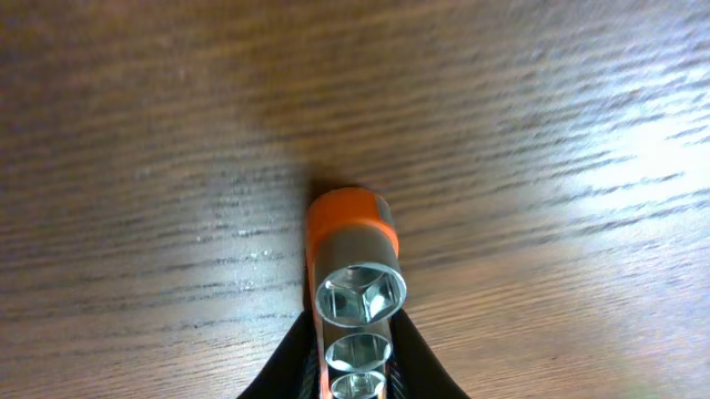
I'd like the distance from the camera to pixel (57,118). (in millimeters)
about 61 millimeters
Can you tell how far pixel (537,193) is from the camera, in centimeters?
about 7.8 centimeters
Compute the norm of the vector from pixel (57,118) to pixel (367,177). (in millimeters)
about 56 millimeters
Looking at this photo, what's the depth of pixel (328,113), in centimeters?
about 6.4 centimeters
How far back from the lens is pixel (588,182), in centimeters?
about 7.7 centimeters
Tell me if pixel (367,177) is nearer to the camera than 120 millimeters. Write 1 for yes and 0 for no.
1
